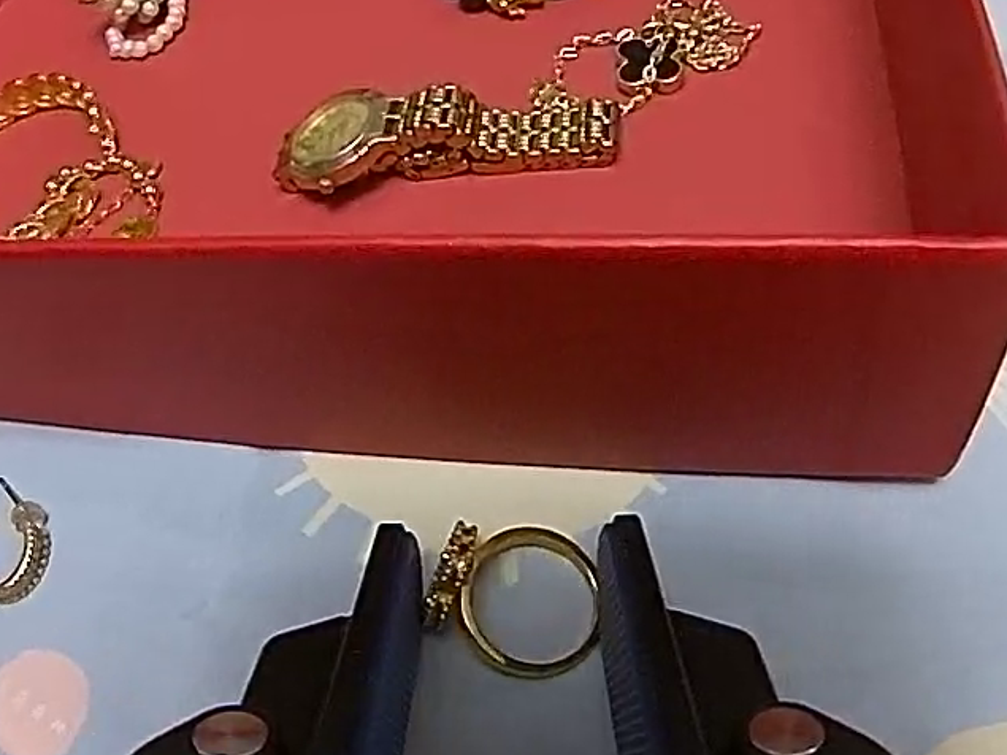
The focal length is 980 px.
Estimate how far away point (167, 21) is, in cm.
21.9
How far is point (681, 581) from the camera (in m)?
0.124
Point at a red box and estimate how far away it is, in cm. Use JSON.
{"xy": [806, 249], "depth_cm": 8.9}
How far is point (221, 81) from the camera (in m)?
0.206
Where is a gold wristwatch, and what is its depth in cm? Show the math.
Pixel: (419, 135)
Endpoints: (283, 148), (621, 111)
Size in the image = sqrt((621 - 283)^2 + (148 - 111)^2) = 340 px
Physical size: about 6.2 cm
Distance from the camera = focal length * physical size / size in the image = 980 * 6.2 / 340 = 17.9 cm
